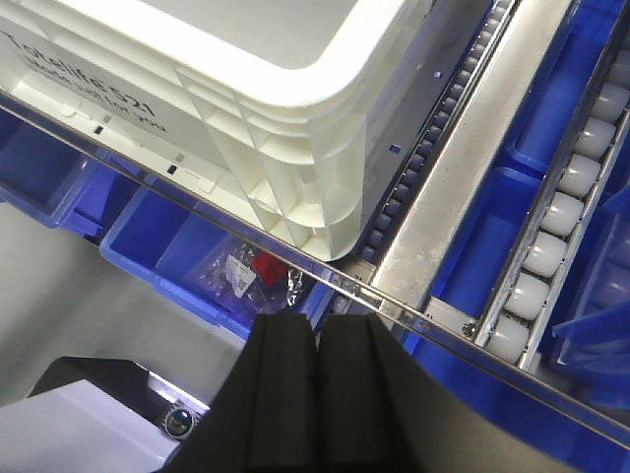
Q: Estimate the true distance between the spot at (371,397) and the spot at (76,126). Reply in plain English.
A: About 41.4 centimeters apart.
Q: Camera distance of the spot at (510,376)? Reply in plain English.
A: That's 33.0 centimeters.
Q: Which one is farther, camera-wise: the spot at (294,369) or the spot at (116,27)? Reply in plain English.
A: It would be the spot at (116,27).
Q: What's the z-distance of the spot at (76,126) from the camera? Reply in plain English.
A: About 42.1 centimeters from the camera.
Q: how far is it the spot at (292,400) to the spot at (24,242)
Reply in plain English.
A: 128.0 centimeters
